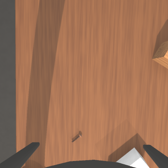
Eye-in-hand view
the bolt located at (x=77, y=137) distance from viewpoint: 0.40 m.
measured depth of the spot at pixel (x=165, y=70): 0.39 m.
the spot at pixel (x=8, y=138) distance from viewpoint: 1.15 m.
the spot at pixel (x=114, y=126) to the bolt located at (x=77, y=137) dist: 0.09 m.
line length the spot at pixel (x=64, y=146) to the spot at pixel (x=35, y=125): 0.09 m.
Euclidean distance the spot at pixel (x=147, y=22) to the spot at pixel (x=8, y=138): 1.14 m.
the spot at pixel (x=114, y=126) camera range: 0.40 m.
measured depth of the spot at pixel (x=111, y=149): 0.41 m.
